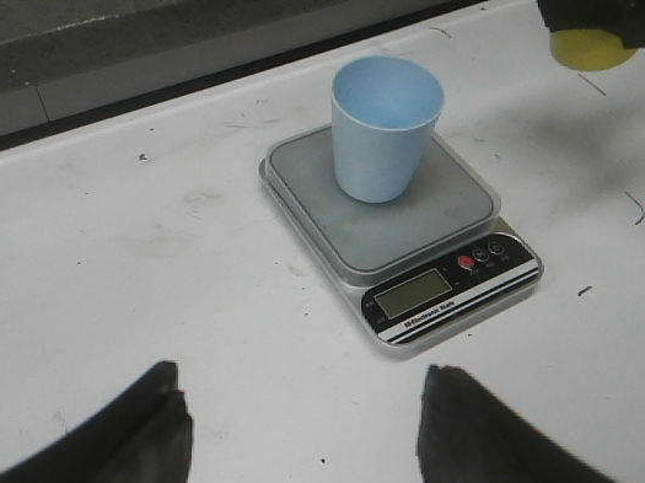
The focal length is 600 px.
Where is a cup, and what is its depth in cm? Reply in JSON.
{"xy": [386, 129], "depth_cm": 37.4}
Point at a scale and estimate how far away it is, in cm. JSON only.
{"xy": [398, 221], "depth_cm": 44.0}
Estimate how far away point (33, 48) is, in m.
0.460
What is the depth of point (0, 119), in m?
0.501
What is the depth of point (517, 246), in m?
0.453
